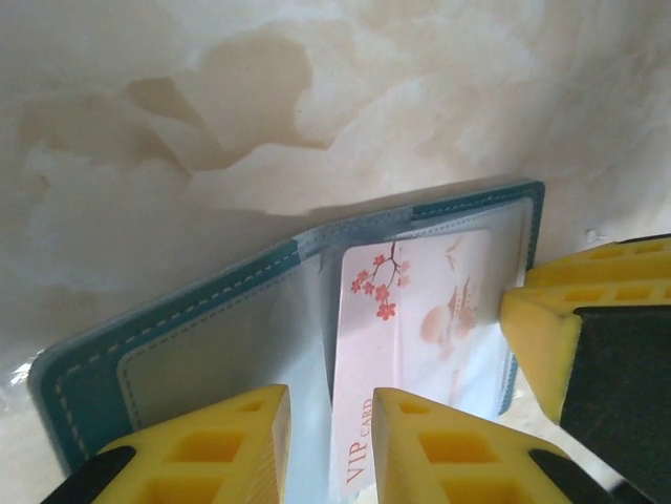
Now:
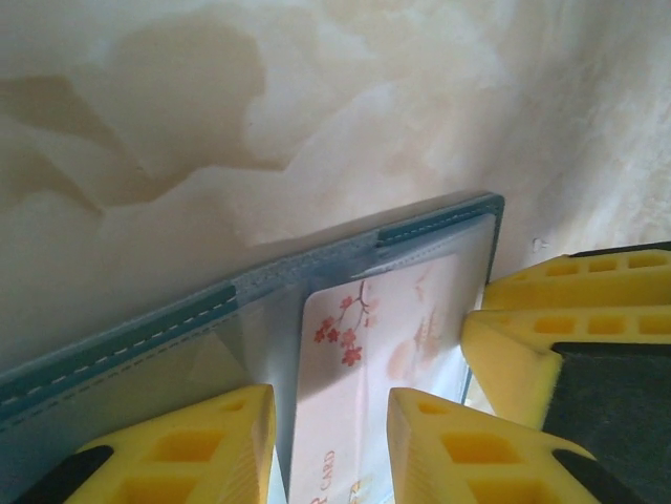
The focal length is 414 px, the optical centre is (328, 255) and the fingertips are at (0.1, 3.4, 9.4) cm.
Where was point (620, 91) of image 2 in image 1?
out of view
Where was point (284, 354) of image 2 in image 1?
[328, 306]
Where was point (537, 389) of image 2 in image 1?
[560, 351]
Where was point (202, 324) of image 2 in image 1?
[259, 284]
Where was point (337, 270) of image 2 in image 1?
[373, 235]
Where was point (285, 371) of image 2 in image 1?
[327, 320]
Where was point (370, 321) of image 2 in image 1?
[402, 281]
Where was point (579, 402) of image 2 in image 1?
[600, 363]
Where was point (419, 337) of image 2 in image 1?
[454, 305]
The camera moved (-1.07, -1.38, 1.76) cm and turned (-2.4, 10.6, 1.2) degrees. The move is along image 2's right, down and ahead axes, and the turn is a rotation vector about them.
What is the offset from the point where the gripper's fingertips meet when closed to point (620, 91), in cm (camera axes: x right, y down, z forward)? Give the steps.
Match in image 1: out of view, so can't triangulate
Depth by eye ≈ 17.3 cm
Right of the camera ≈ 12.4 cm
Down from the camera ≈ -6.9 cm
From the fingertips = (right, down, depth) - fingertips = (12.4, -6.9, 17.3) - (0.1, 3.4, 9.4) = (12.3, -10.3, 7.9) cm
Would closing now pinch that exact spot? no
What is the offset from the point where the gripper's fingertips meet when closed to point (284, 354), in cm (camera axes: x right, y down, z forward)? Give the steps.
Match in image 1: (328, 306)
Lens distortion: small
Corrected for the turn = (328, 306) rotated by (2.4, -10.6, -1.2) degrees = (252, 290)
Shift in y = 290 - 354 = -64 px
Pixels from centre = 290 - 255 = 35 px
Depth = (focal length * move down - pixels from centre * move ahead) / shift = (414 * (-1.38) - 35 * 1.76) / (-64) = (-571.32 - 61.6) / (-64) = -632.92 / (-64) = 9.9 cm
Right of the camera = (x - centre x) * depth / focal length = (284 - 328) * 9.9 / 414 = -1.1 cm
Down from the camera = (y - centre y) * depth / focal length = (354 - 255) * 9.9 / 414 = 2.4 cm
From the fingertips = (right, down, depth) - fingertips = (-1.1, 2.4, 9.9) - (0.1, 3.4, 9.4) = (-1.2, -1.0, 0.5) cm
Would closing now pinch that exact spot? maybe
